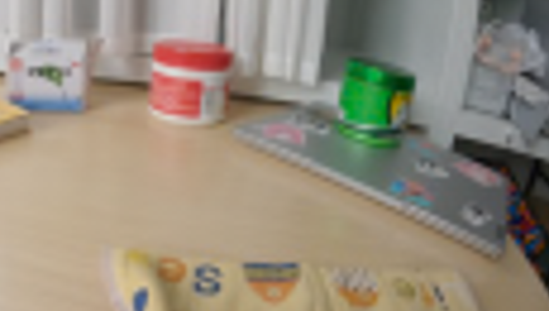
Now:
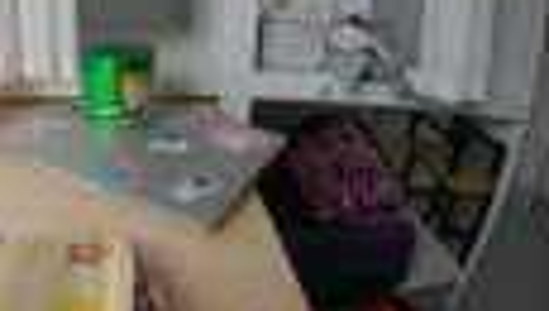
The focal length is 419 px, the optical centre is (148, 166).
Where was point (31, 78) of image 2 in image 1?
[270, 76]
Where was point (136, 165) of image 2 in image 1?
[420, 185]
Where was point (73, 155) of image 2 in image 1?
[354, 165]
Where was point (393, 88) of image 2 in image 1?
out of view
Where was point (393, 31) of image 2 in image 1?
out of view
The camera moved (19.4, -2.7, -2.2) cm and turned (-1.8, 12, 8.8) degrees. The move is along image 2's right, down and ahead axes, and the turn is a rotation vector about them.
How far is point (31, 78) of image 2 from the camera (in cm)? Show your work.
Same point in image 1: (270, 76)
Lens distortion: too large to triangulate
Estimated depth: about 58.6 cm
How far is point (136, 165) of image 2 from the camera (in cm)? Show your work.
Same point in image 1: (420, 185)
Lens distortion: too large to triangulate
Estimated depth: about 40.9 cm
